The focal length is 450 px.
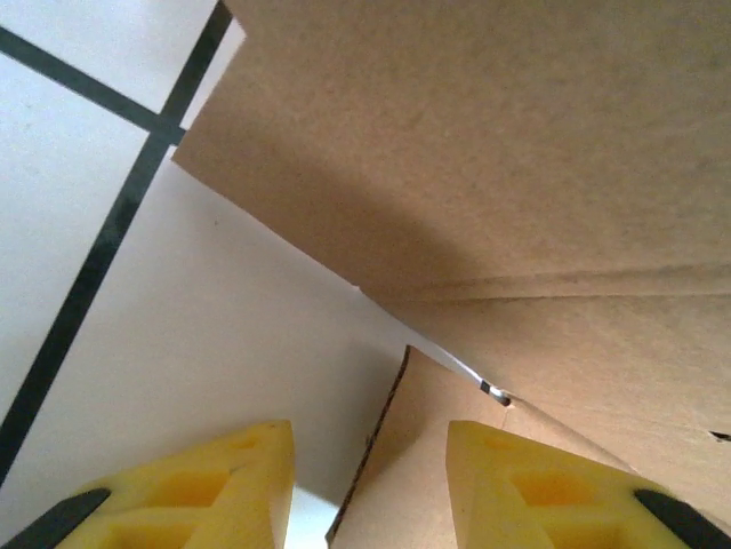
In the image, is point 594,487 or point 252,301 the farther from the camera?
point 252,301

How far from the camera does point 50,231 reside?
0.244ft

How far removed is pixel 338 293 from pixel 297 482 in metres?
0.041

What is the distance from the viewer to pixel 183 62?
0.284ft

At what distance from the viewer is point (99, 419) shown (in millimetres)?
77

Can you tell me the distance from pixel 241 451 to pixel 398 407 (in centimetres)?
3.9

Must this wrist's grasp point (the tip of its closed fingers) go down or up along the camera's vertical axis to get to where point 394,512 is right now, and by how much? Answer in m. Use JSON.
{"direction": "down", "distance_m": 0.021}

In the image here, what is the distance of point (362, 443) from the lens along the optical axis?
0.104 m

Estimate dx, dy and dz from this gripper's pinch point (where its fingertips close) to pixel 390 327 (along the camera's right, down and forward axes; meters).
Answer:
(0.005, -0.022, 0.015)

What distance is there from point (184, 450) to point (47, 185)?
5.2 centimetres

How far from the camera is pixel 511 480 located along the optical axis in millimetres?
67

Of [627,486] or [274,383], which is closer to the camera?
[627,486]

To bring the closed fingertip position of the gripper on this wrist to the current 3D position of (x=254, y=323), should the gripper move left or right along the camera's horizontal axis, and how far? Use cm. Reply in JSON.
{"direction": "left", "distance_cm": 2.4}

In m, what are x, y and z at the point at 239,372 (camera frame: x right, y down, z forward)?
(-0.025, 0.019, 0.090)

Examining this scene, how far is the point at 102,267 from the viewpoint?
7.8cm

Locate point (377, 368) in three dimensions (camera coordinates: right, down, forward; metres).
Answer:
(0.003, 0.022, 0.107)

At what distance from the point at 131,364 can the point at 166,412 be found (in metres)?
0.011

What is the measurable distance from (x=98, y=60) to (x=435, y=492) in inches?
4.58

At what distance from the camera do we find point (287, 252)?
0.316ft

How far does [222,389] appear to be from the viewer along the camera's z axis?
8.8cm

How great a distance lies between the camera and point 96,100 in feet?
0.258

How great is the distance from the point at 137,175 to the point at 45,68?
0.022 meters

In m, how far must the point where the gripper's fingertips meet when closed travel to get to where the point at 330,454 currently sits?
0.012

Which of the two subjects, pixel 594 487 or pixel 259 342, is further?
pixel 259 342

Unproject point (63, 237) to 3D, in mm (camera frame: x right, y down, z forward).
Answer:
(-51, -7, 75)
